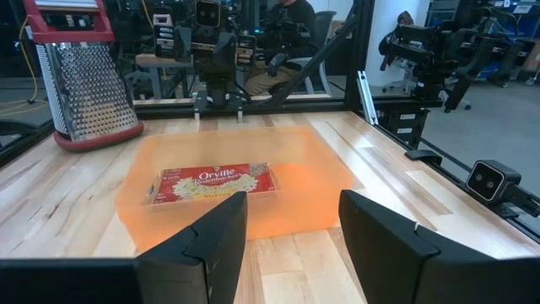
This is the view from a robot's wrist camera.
<question>Checking: how far is the point at (504, 171) from my camera right now? Give it in inches. Just the number.</question>
<answer>14.0</answer>
<question>Can you tell if the point at (22, 214) is closer to the camera than the point at (374, 290)? Reply YES or NO.</question>
<answer>NO</answer>
<question>Tell me if the point at (294, 266) is nearer to the camera than 20 inches. Reply YES or NO.</question>
<answer>YES</answer>
<question>Camera distance of the point at (424, 170)? Give it in inches. Just the number.</question>
<answer>18.4</answer>
<question>Quick one: depth of the point at (408, 13)? Give it in inches. Just the number.</question>
<answer>146.9</answer>
<question>Is it more than 30 inches from the camera to the point at (78, 84)? Reply YES or NO.</question>
<answer>NO</answer>
